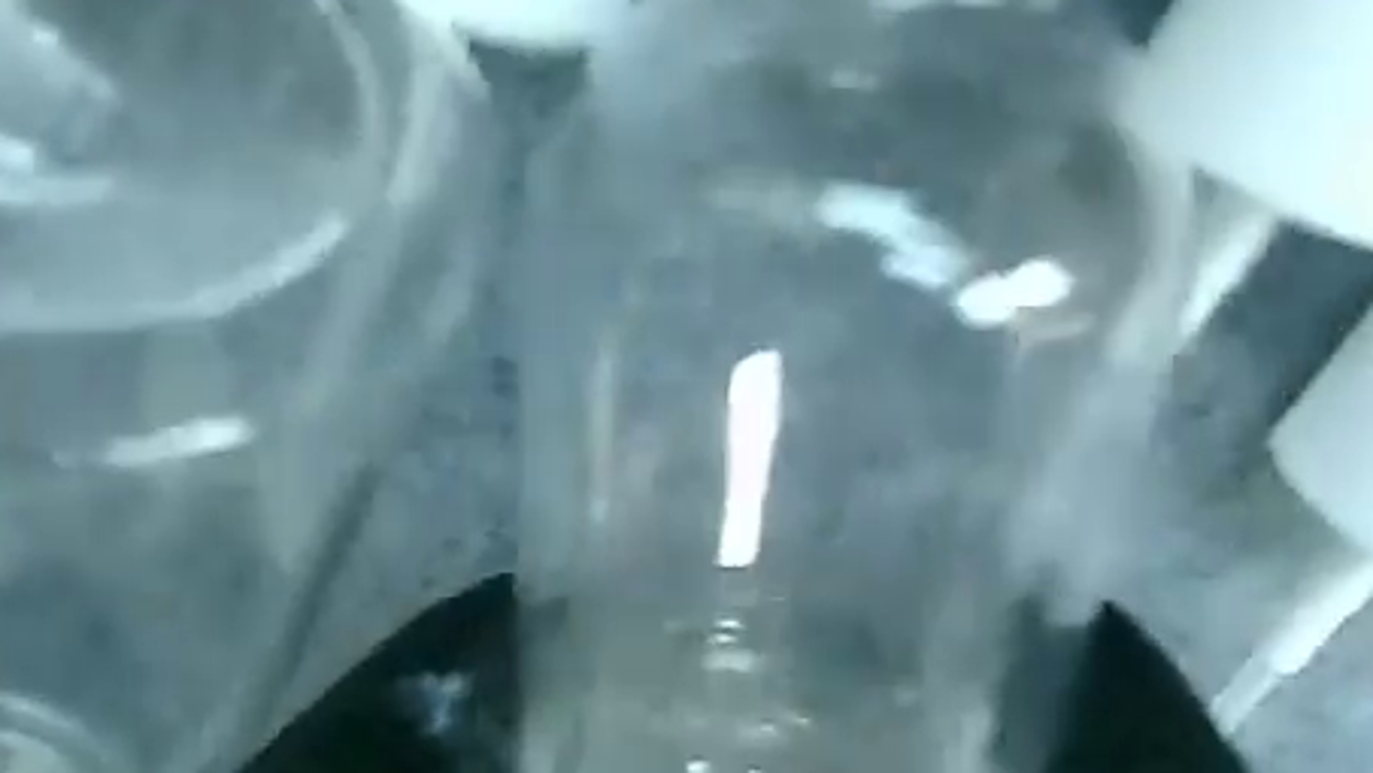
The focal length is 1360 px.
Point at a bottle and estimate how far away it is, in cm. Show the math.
Position in the image: (850, 292)
Edges: (526, 360), (1146, 401)
Apparent size = √((1146 - 526)² + (401 - 360)²) = 621 px
Physical size ≈ 5.0 cm
Distance from the camera = focal length · physical size / apparent size = 1360 · 5.0 / 621 = 11.0 cm
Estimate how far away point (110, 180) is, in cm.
10.4
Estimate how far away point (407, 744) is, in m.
0.097
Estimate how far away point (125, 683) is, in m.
0.132
